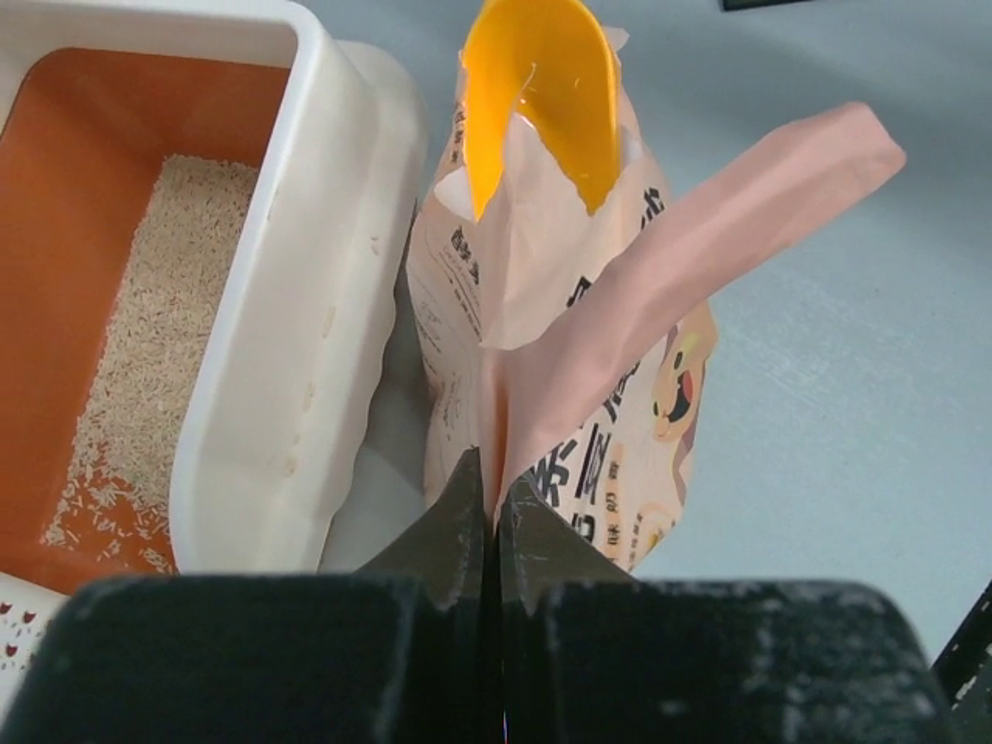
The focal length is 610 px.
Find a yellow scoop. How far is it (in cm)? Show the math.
Location: (538, 61)
Endpoints: (465, 109), (616, 104)
Size in pixels = sqrt((616 - 465)^2 + (109 - 104)^2) = 151 px
Physical size ≈ 4.6 cm
Distance from the camera = focal length * physical size / size in pixels = 610 * 4.6 / 151 = 18.6 cm
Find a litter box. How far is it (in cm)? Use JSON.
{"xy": [121, 86], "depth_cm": 39.0}
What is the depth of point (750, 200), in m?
0.095
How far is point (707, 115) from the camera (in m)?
0.401
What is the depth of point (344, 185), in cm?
29.6
